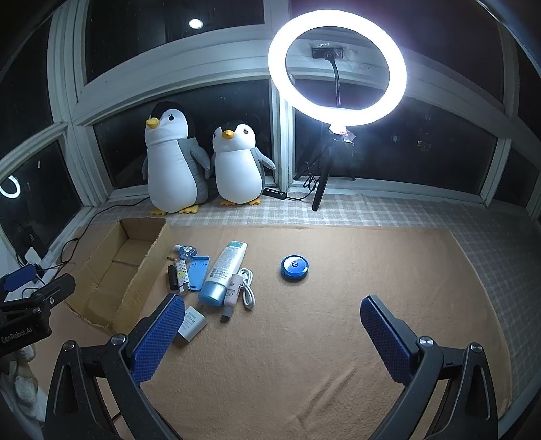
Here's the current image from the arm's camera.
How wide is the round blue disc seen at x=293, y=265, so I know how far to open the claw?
The round blue disc seen at x=293, y=265 measures 49 millimetres across.

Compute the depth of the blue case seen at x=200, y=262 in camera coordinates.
From where the picture was taken, the blue case seen at x=200, y=262 is about 396 millimetres away.

